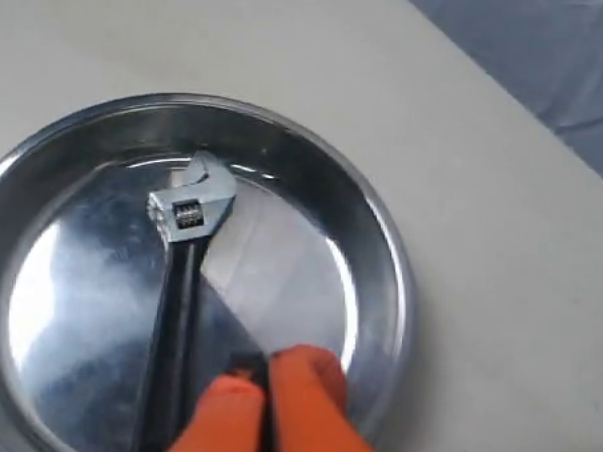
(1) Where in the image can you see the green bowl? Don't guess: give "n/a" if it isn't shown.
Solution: n/a
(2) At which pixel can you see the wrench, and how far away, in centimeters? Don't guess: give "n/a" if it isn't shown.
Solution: (180, 293), 34 centimeters
